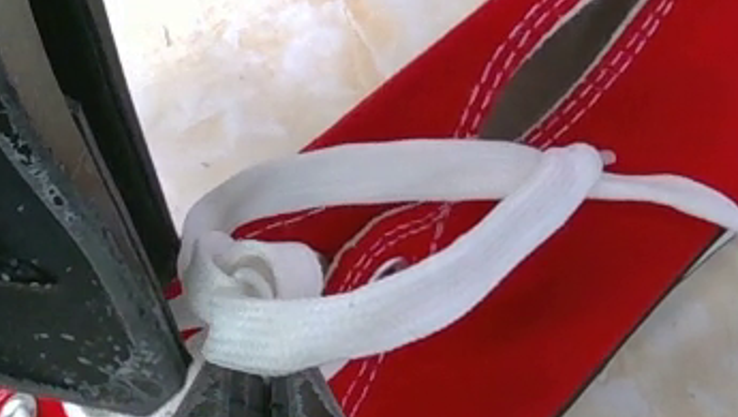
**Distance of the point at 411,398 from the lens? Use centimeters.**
Depth: 17.4 centimeters.

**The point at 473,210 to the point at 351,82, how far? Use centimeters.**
My estimate is 7.0 centimeters.

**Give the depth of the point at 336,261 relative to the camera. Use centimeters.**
Maybe 15.9 centimeters.

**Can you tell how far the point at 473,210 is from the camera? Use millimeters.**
That's 160 millimeters.

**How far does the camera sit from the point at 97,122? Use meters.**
It's about 0.129 meters away.

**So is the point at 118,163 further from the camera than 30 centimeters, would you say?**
No

